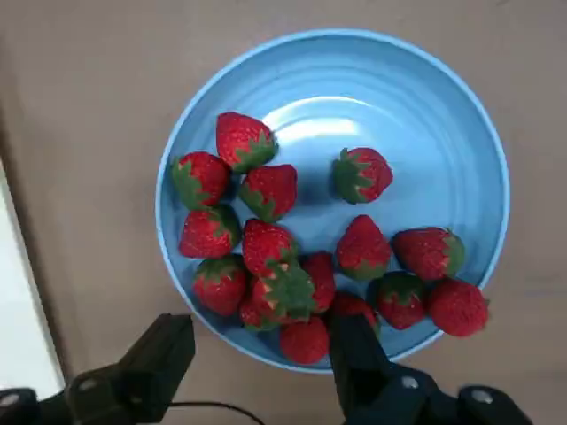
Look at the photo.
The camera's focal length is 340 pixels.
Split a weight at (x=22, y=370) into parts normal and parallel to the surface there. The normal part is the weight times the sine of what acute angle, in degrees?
approx. 90 deg

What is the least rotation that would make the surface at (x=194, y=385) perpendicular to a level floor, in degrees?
approx. 90 deg

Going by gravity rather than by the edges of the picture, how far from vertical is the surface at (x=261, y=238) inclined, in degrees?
approx. 51 deg

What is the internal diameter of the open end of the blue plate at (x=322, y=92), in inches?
approx. 7 inches

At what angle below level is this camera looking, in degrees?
approx. 77 deg

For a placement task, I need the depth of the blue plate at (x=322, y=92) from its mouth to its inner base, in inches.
approx. 1 inch

